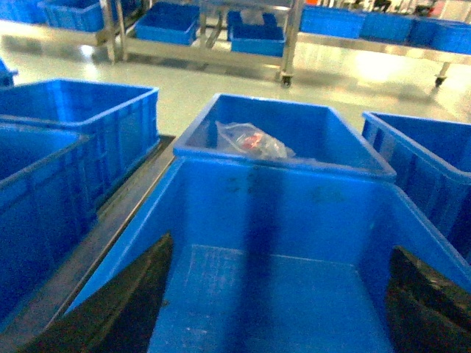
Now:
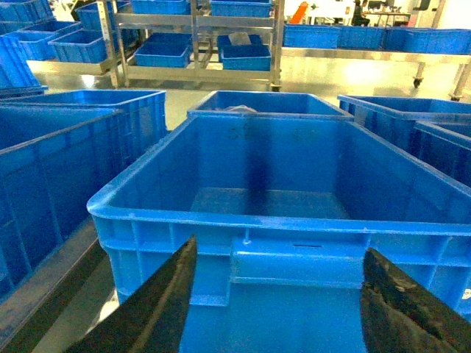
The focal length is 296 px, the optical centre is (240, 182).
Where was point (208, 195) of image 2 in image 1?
[194, 260]
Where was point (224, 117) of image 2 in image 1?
[223, 163]
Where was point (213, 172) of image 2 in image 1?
[202, 228]
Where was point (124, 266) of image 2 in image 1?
out of view
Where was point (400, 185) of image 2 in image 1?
out of view
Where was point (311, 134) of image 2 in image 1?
[337, 194]
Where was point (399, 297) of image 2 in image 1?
on the gripper
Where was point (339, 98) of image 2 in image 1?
[364, 116]
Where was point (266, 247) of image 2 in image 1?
out of view
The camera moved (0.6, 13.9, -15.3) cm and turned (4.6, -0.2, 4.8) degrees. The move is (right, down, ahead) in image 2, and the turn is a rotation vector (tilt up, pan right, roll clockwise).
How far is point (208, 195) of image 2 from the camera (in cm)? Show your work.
Same point in image 1: (194, 260)
Lens distortion: small
Corrected for the turn = (194, 260) rotated by (-4.6, 0.2, -4.8) degrees = (202, 290)
Shift in y = 290 - 195 = 95 px
Pixels from centre = 290 - 182 = 108 px
Depth = (focal length × move down - pixels from centre × move ahead) / shift = (296 × 13.9 - 108 × (-15.3)) / 95 = (4114.4 - (-1652.4)) / 95 = 5766.8 / 95 = 60.7 cm
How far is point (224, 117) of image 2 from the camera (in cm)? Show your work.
Same point in image 1: (223, 163)
Lens distortion: small
Corrected for the turn = (223, 163) rotated by (-4.6, 0.2, -4.8) degrees = (224, 188)
Shift in y = 188 - 117 = 71 px
Pixels from centre = 188 - 182 = 6 px
Depth = (focal length × move down - pixels from centre × move ahead) / shift = (296 × 13.9 - 6 × (-15.3)) / 71 = (4114.4 - (-91.8)) / 71 = 4206.2 / 71 = 59.2 cm
